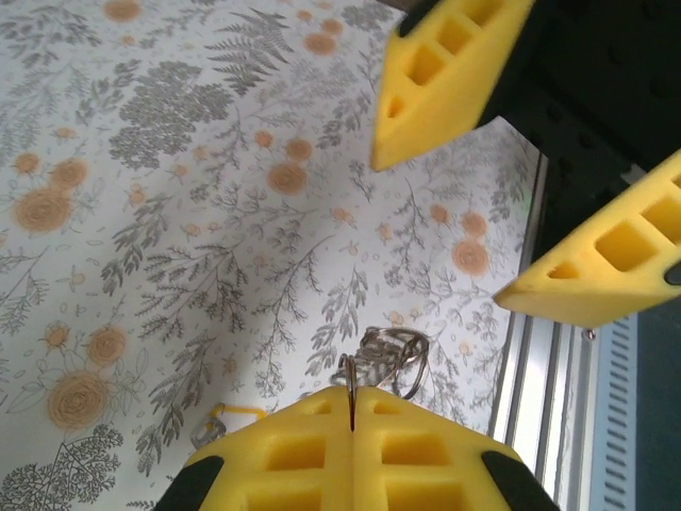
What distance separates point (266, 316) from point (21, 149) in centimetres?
28.4

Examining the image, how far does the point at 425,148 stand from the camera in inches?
5.74

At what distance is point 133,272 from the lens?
1.161 ft

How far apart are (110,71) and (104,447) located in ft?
1.25

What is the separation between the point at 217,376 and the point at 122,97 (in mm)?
315

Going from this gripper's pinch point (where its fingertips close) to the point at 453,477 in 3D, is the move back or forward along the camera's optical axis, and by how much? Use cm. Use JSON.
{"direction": "back", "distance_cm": 3.5}

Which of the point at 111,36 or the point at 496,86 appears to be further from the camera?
the point at 111,36

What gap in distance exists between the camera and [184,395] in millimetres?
318

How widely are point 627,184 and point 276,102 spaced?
398 millimetres

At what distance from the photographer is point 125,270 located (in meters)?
0.35

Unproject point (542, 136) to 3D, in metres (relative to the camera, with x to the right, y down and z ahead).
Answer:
(0.078, -0.047, 0.162)

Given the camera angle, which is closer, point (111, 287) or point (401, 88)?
point (401, 88)

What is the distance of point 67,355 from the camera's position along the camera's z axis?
31.6cm

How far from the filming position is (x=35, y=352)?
31.3 cm

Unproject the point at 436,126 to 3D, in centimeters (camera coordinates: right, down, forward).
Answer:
(3.1, -4.3, 13.7)

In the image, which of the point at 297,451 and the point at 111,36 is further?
the point at 111,36

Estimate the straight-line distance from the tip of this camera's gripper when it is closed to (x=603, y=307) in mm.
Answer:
69

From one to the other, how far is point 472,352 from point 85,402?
0.32m

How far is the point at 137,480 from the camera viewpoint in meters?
0.29

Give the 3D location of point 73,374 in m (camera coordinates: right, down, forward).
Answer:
(-0.205, 0.089, 0.311)

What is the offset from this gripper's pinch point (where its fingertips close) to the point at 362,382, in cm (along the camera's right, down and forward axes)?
(1.3, 7.0, 24.8)

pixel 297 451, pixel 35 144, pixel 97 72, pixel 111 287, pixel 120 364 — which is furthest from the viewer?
pixel 97 72

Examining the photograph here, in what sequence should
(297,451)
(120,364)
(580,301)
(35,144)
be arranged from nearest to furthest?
(297,451)
(580,301)
(120,364)
(35,144)

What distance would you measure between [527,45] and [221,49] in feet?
1.47

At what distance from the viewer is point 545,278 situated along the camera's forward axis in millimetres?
103

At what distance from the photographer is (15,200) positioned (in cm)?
36.4

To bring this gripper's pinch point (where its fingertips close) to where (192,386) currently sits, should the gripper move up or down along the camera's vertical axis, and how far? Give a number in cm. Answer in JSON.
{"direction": "down", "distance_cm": 6.8}
